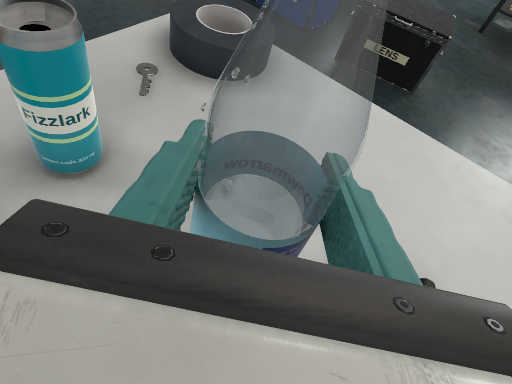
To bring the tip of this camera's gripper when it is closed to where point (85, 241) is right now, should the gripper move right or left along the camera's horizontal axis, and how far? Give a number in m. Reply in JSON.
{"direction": "left", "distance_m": 0.037}

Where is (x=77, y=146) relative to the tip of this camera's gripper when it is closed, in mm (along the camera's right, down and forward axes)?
(-164, -23, 126)

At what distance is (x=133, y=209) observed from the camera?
0.314 feet

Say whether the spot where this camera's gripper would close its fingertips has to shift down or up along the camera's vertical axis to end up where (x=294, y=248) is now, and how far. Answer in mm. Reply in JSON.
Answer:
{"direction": "down", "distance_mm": 42}

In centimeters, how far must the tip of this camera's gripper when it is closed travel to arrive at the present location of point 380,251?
9.1

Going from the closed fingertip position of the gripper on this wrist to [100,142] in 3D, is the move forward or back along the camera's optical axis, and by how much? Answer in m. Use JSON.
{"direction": "forward", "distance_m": 0.156}

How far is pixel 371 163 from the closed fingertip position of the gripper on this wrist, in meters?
0.301

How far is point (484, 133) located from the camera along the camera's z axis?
2.420 meters

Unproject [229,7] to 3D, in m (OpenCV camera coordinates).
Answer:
(-0.039, -0.274, 0.519)

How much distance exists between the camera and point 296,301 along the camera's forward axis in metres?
0.066

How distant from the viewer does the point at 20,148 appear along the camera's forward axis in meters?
0.345

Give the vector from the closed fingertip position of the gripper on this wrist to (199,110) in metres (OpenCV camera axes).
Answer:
(-0.076, -0.084, 0.254)

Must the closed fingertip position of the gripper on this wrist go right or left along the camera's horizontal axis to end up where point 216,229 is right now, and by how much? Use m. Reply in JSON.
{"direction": "left", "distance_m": 0.021}

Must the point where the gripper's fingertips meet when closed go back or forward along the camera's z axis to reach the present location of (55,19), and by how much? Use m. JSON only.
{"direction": "forward", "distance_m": 0.065}

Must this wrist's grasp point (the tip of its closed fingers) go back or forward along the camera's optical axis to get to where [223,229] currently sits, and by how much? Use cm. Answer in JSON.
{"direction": "back", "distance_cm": 4.4}

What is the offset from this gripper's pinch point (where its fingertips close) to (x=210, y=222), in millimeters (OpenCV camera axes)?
(-24, 31, -39)

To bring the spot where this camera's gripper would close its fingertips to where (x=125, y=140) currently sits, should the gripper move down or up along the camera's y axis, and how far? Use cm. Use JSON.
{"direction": "up", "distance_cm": 3.8}

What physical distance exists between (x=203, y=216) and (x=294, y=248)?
0.042m
